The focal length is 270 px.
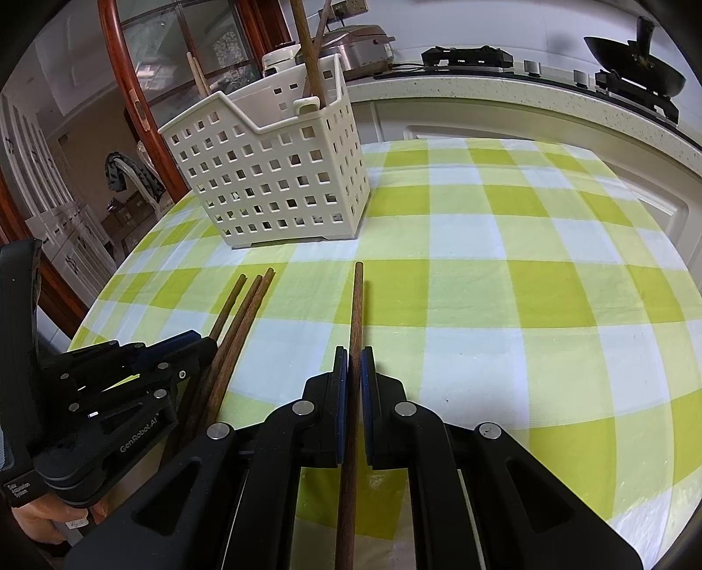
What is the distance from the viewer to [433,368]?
0.133m

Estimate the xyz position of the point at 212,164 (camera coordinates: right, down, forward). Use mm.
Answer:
(-115, -103, 184)

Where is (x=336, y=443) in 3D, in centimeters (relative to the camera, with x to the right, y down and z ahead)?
(-0.5, 4.4, 6.8)

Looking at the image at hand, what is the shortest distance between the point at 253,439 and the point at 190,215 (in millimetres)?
445

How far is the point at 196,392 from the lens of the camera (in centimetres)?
14.8

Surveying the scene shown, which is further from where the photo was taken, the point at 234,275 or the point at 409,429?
the point at 234,275

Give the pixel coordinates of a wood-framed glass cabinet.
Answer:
[132,88]

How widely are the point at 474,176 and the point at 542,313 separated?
0.184 metres

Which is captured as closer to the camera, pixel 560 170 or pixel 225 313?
pixel 225 313

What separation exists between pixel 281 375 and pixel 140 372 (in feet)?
0.304

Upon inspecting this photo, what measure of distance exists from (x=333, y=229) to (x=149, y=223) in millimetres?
4307

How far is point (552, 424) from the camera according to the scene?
92 mm

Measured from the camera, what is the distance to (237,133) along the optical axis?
16.1cm

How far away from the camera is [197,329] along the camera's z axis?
195 millimetres

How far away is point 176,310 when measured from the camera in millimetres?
221

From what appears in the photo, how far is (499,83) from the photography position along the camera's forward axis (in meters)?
0.285

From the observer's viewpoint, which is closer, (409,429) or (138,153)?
(409,429)

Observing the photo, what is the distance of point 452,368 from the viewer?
5.09 inches

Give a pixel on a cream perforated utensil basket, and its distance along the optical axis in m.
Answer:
[272, 184], 0.192 m
